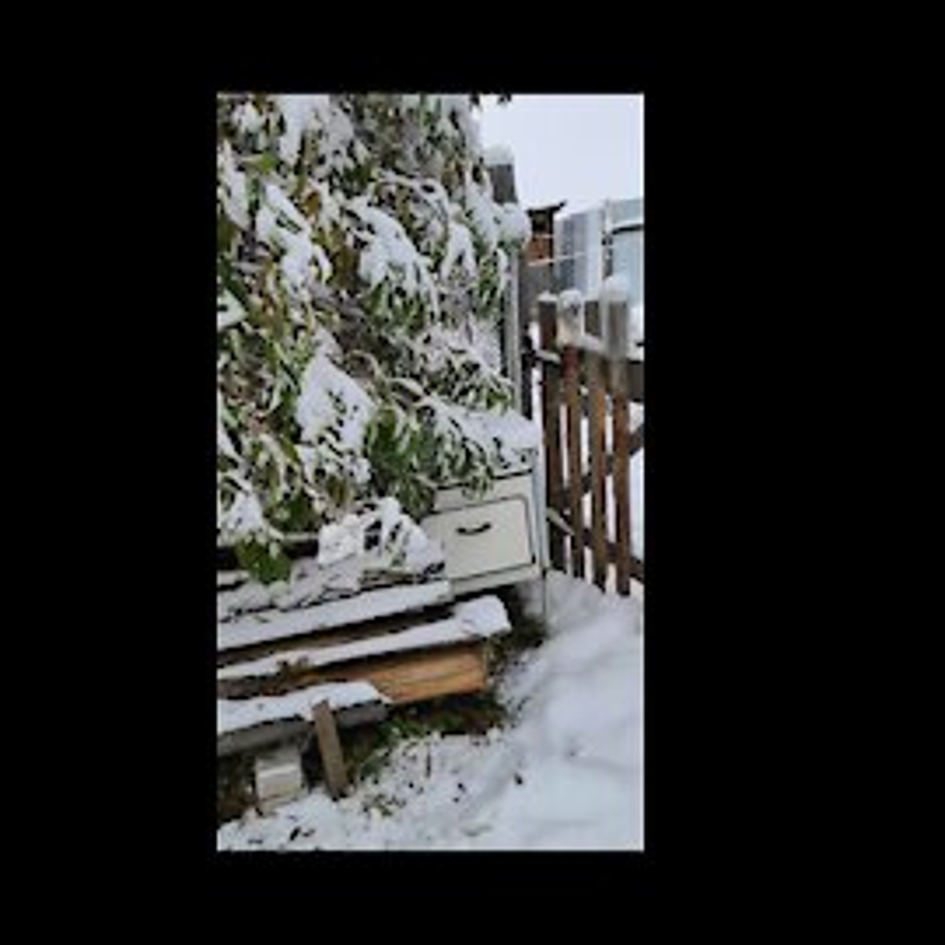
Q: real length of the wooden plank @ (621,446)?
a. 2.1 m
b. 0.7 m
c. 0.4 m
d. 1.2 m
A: d. 1.2 m
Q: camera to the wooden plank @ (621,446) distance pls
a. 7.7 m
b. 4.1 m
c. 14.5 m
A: b. 4.1 m
